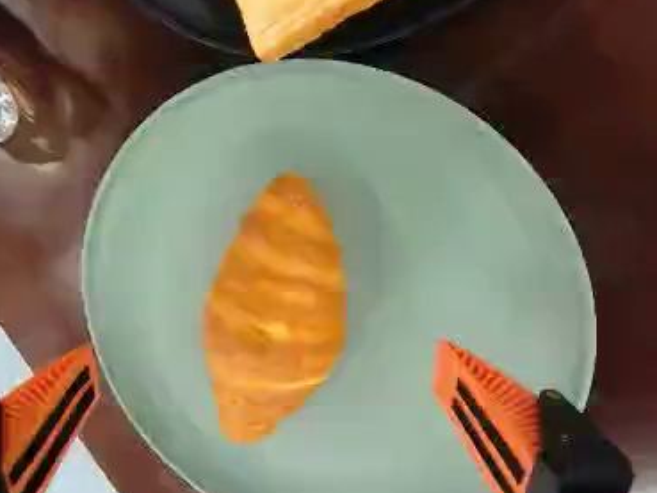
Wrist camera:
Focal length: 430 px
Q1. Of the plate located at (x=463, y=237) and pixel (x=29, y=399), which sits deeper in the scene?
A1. The plate located at (x=463, y=237).

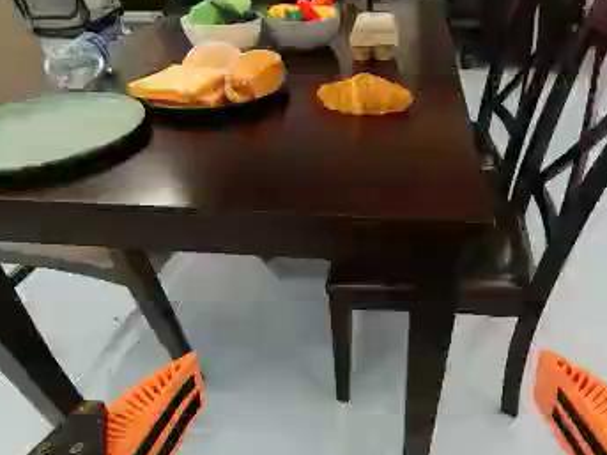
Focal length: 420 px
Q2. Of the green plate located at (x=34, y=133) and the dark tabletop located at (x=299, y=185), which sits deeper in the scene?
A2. The green plate.

